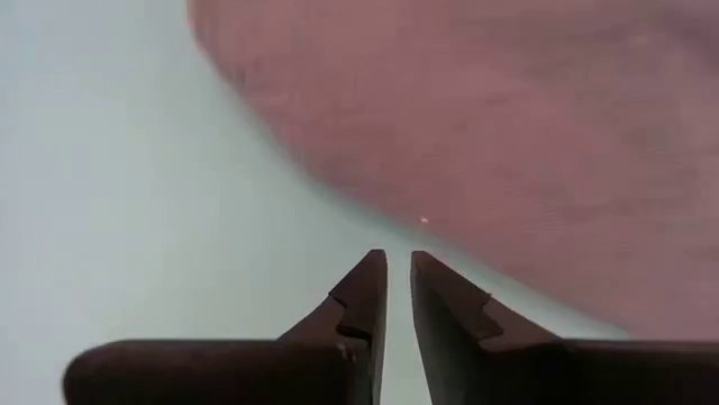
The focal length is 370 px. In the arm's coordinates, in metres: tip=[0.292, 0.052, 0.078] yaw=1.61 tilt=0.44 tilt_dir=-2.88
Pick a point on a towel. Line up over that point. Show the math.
Towel: at (507, 124)
Going straight down, the gripper lands at: (397, 250)
Gap right in the picture ≈ 0.057 m
Gap up in the picture ≈ 0.065 m
Picture right, in the arm's axes = (cos(yaw), sin(yaw)) = (cos(1.61), sin(1.61)) = (-0.039, 0.999)
Picture up, in the arm's axes = (-sin(yaw), cos(yaw)) = (-0.999, -0.039)
Move = gap right * picture right + gap up * picture up = 0.057 * (-0.039, 0.999) + 0.065 * (-0.999, -0.039) = (-0.067, 0.054) m
New position = tip + move = (0.292, 0.052) + (-0.067, 0.054) = (0.225, 0.106) m
Distance to move = sqrt((-0.067)^2 + 0.054^2) = 0.086 m
Already lined up (within 0.02 m)? 0.086 >= 0.02, so no
